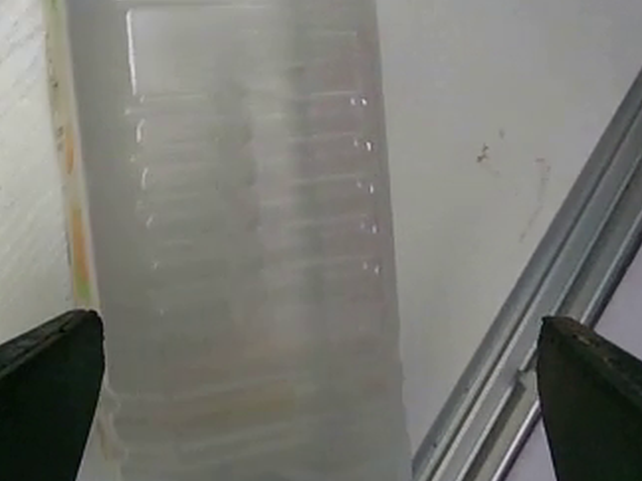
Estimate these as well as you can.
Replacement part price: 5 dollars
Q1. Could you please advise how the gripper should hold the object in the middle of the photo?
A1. Gently, by its two long sides

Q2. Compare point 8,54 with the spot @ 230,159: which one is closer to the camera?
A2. the spot @ 230,159

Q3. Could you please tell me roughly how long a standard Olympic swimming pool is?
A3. A standard Olympic swimming pool is 50 metres long.

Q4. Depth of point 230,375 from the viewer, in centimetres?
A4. approx. 19 cm

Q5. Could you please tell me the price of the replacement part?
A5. 5 dollars

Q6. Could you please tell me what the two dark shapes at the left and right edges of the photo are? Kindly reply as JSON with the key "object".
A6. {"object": "gripper fingers"}

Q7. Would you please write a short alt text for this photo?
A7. Translucent ridged object on a pale surface

